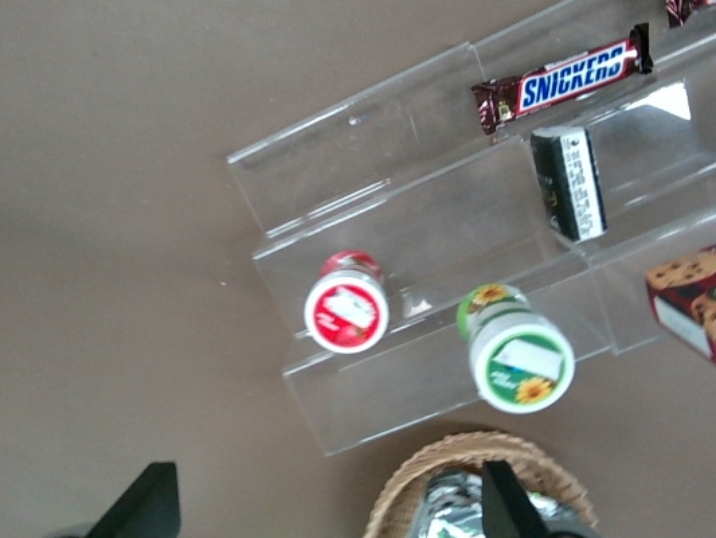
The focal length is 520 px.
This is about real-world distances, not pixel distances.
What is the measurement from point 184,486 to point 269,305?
0.243 m

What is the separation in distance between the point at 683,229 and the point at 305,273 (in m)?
0.275

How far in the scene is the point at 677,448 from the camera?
54.8 centimetres

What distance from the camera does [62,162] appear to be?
0.491 m

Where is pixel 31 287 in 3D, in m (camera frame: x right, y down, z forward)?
(-0.330, 0.018, 0.524)

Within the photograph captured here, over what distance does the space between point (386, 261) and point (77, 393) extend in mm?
379

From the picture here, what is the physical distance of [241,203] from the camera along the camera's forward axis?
496 millimetres

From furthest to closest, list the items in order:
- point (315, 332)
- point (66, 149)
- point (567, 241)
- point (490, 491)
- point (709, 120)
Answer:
point (66, 149) > point (709, 120) > point (567, 241) > point (315, 332) > point (490, 491)

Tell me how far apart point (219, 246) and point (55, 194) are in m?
0.163

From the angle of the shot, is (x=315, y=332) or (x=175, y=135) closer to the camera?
(x=315, y=332)

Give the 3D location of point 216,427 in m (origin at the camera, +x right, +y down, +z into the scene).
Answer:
(-0.154, 0.172, 0.559)

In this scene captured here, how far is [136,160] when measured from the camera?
489 millimetres

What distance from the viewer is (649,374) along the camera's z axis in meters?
0.528

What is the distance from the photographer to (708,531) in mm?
574

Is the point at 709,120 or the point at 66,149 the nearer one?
the point at 709,120

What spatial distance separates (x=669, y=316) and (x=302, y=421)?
0.370 meters

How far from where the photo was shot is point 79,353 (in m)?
0.541

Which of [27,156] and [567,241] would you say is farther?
[27,156]

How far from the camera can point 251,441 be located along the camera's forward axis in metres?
0.562

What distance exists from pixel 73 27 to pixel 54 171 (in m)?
0.129

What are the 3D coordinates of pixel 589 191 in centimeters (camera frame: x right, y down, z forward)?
(15.5, -5.2, 34.7)

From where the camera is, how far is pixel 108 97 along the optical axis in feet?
1.559

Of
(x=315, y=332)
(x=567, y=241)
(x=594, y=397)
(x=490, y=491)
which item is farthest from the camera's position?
(x=594, y=397)
